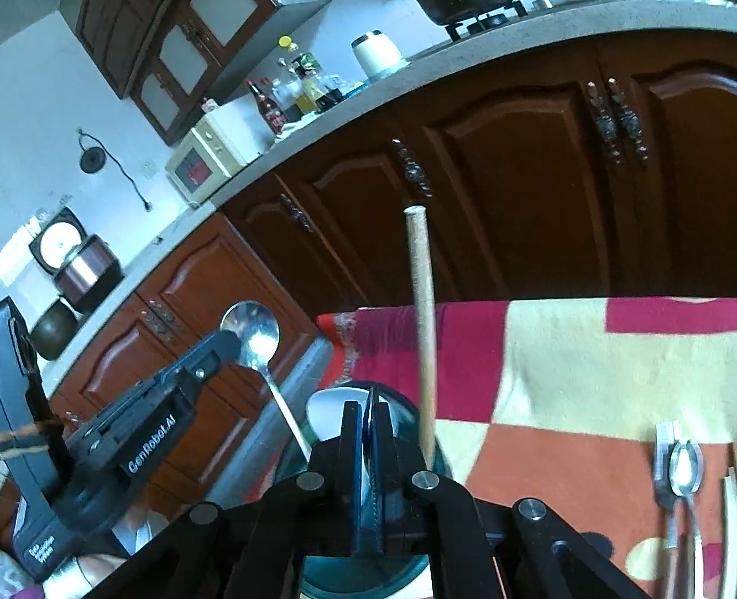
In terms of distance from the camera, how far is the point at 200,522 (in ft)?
0.18

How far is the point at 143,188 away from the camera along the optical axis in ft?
4.45

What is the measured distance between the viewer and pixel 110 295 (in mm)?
839

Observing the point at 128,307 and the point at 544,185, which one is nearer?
the point at 544,185

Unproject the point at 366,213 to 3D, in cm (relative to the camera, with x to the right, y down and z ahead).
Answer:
(-0.5, -21.5, 83.8)

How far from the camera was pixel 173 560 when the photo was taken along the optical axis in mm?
46

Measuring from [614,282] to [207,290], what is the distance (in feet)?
3.94

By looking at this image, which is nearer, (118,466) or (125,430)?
(118,466)

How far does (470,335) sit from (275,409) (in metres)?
1.15

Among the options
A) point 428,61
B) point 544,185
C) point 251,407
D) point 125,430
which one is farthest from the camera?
point 251,407

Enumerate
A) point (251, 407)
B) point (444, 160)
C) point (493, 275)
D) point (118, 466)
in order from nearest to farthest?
point (118, 466)
point (444, 160)
point (493, 275)
point (251, 407)

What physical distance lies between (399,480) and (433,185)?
0.68 meters

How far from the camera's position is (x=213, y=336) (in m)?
0.19

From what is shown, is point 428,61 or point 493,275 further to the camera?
point 493,275

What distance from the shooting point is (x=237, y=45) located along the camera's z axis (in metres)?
0.87

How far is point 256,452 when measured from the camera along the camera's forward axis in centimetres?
118.6

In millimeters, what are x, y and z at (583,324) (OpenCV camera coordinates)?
(179, 18, 244)

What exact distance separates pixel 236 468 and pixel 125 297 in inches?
29.61

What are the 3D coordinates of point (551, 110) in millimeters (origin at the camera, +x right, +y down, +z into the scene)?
(302, -319, 442)

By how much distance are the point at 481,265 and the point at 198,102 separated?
51.33 inches

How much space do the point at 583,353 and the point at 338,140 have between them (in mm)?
659

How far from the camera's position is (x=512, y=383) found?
11.12 inches

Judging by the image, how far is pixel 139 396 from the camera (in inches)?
6.65
